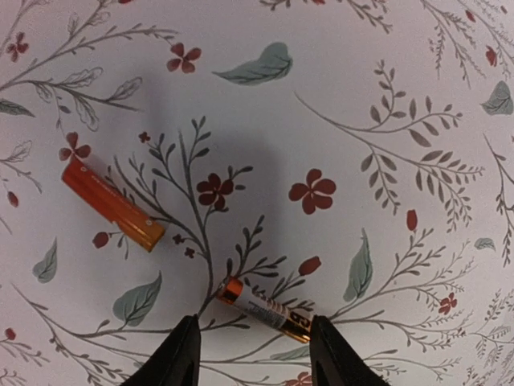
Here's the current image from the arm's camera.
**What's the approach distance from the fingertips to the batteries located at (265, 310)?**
Roughly 0.6 cm.

